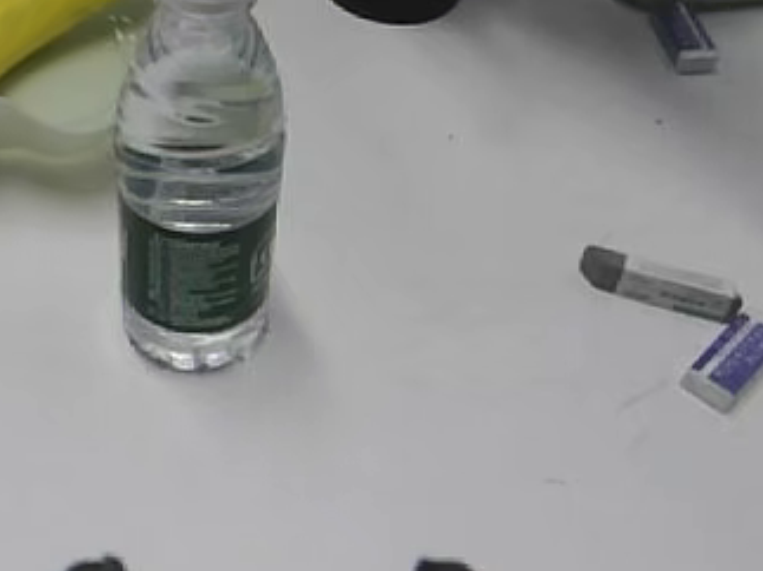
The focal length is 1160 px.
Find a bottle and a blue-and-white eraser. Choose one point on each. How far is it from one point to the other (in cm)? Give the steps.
Bottle: at (199, 140), depth ≈ 36.8 cm
Blue-and-white eraser: at (750, 345), depth ≈ 46.4 cm
Gap across the image ≈ 22.5 cm
Depth gap = 46.4 − 36.8 = 9.6 cm
Total distance = √(gap across the image² + depth gap²) = √(22.5² + 9.6²) = 24.5 cm
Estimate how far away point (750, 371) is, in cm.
45.7
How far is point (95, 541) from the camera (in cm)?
40.0
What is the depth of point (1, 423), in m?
0.431
